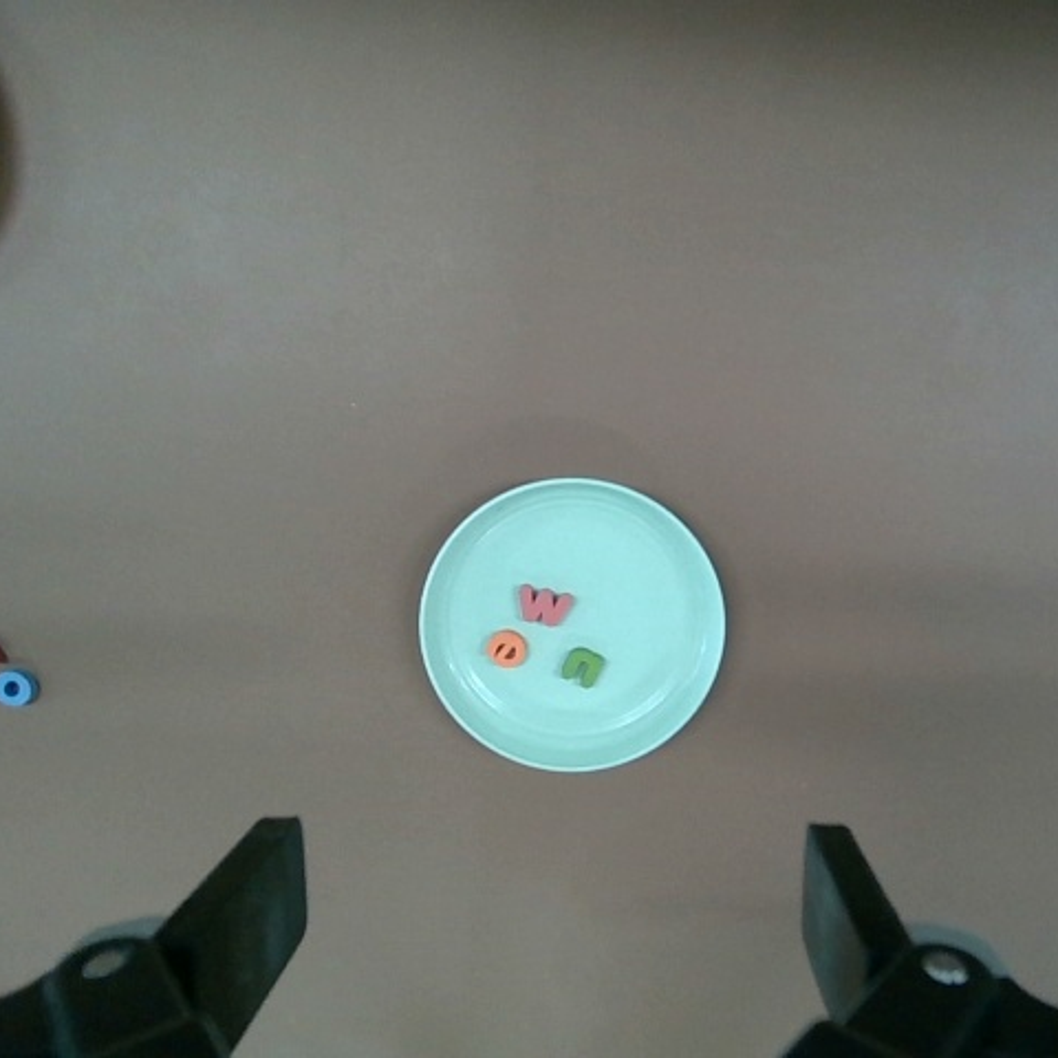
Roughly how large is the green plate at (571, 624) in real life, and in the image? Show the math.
Physical size: about 20.2 cm
Opposite edges: (417, 625), (726, 625)
Size in the image = 726 - 417 = 309 px
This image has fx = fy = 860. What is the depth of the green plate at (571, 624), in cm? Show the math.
Distance from the camera = focal length * physical size / size in the image = 860 * 20.2 / 309 = 56.2 cm
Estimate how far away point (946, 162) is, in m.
0.533
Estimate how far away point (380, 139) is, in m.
0.525
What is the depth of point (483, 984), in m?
0.628
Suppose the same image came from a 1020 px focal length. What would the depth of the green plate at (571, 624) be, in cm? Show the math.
Distance from the camera = focal length * physical size / size in the image = 1020 * 20.2 / 309 = 66.7 cm
